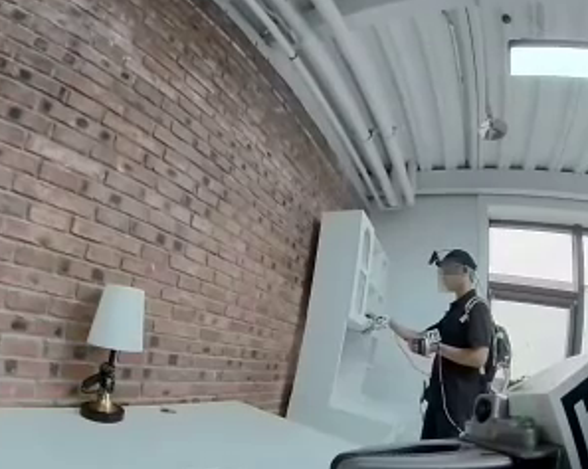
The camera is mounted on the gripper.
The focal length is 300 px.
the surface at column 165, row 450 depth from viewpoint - 54.0 cm
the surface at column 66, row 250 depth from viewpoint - 67.3 cm
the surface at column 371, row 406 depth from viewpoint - 188.0 cm
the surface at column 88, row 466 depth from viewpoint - 35.7 cm
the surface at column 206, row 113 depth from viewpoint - 125.4 cm
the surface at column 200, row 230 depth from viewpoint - 116.2 cm
